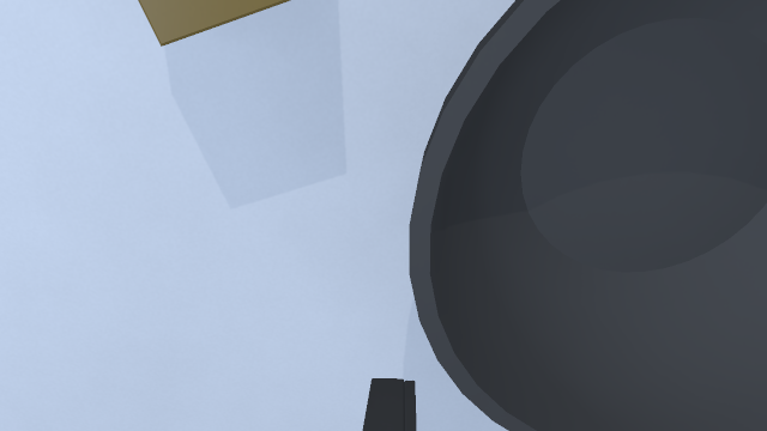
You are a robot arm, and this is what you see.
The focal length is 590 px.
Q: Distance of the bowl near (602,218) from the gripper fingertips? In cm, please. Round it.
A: ~4cm.
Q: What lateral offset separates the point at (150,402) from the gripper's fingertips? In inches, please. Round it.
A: Left: 4in.
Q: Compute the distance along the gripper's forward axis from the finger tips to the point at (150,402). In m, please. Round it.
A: ~0.03m.
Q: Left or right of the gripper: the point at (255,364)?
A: Left.
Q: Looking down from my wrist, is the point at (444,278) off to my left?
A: Yes.
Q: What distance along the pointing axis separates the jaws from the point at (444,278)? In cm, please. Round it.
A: ~1cm.
